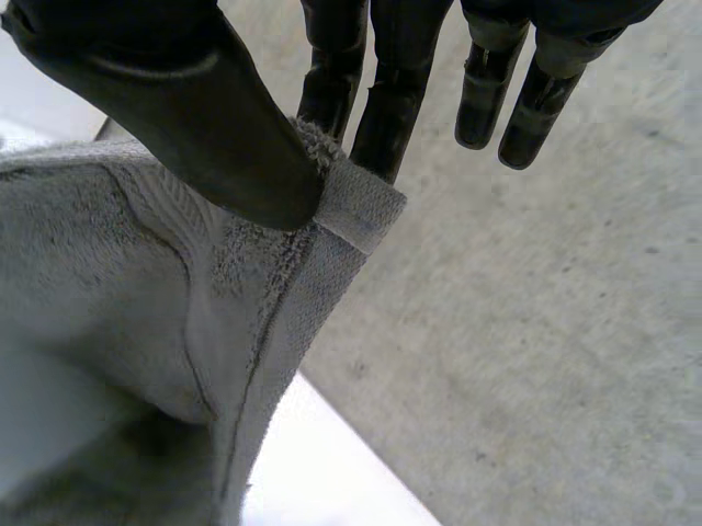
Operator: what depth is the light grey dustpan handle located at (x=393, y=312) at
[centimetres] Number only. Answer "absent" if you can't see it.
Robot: absent
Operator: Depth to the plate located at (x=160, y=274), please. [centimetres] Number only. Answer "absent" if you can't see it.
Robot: absent
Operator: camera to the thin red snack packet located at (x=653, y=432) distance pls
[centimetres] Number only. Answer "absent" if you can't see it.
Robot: absent
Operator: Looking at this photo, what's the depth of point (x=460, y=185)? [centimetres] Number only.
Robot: 62.3
